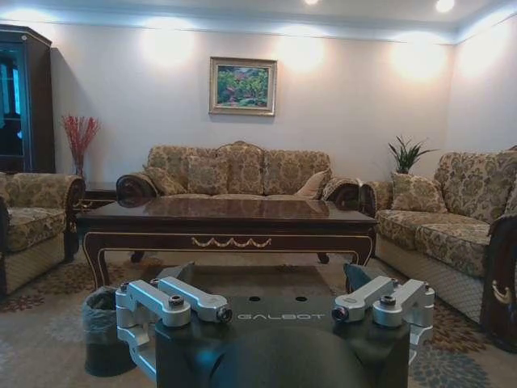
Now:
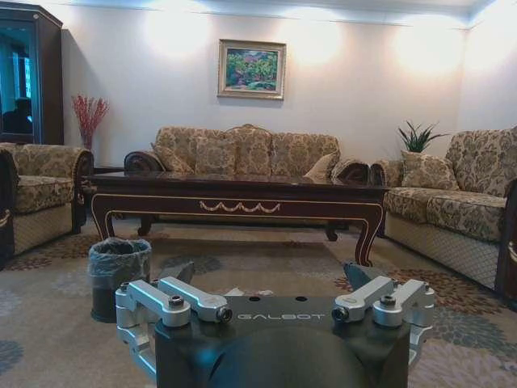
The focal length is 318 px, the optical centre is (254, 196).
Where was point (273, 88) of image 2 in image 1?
[264, 104]
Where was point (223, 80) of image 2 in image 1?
[214, 97]
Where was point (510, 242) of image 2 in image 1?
[494, 281]
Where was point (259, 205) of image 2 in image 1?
[251, 240]
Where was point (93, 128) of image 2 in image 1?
[84, 147]
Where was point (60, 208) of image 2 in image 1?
[52, 239]
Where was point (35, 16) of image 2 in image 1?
[23, 37]
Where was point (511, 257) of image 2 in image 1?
[495, 295]
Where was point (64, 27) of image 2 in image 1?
[53, 45]
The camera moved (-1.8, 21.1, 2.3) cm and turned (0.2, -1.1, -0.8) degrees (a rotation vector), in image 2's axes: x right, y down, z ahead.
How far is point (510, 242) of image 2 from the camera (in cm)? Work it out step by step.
Match in image 1: (494, 281)
Lens distortion: small
Corrected for the turn = (494, 281) rotated by (-0.2, 1.1, 0.8) degrees = (503, 287)
Disparity in y = 287 − 242 = 45 px
Pixels from centre = 287 − 196 = 91 px
Depth = (focal length × move down − pixels from centre × move ahead) ÷ disparity = (318 × 21.1 − 91 × 2.3) ÷ 45 = (6709.8 − 209.3) ÷ 45 = 6500.5 ÷ 45 = 144.5 cm
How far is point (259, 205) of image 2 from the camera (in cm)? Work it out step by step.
Match in image 1: (251, 240)
Lens distortion: small
Corrected for the turn = (251, 240) rotated by (-0.2, 1.1, 0.8) degrees = (256, 241)
Disparity in y = 241 − 205 = 36 px
Pixels from centre = 241 − 196 = 45 px
Depth = (focal length × move down − pixels from centre × move ahead) ÷ disparity = (318 × 21.1 − 45 × 2.3) ÷ 36 = (6709.8 − 103.5) ÷ 36 = 6606.3 ÷ 36 = 183.5 cm
